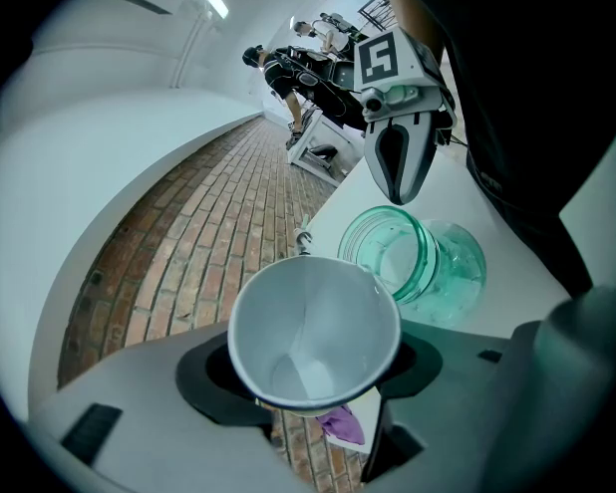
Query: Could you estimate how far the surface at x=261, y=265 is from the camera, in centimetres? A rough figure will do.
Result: About 56 centimetres
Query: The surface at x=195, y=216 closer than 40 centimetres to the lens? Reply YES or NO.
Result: NO
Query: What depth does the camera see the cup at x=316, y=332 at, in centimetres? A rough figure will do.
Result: About 11 centimetres
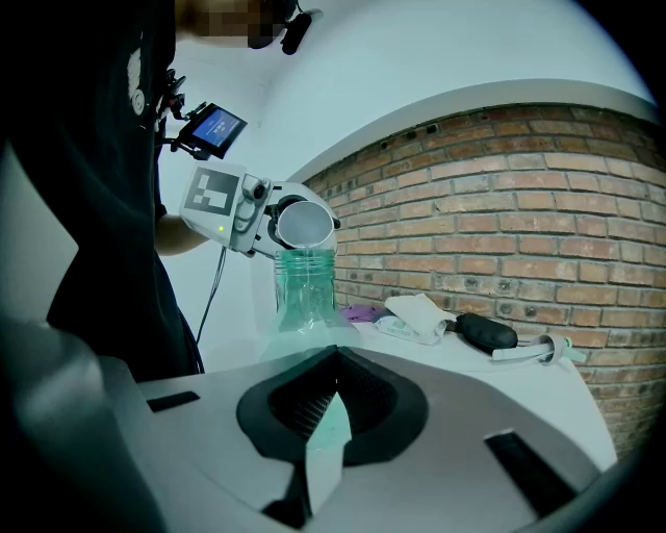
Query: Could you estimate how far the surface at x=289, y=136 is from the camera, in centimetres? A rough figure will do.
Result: About 76 centimetres
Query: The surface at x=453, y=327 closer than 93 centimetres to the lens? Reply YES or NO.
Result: YES
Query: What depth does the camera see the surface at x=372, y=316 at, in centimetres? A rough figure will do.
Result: About 55 centimetres
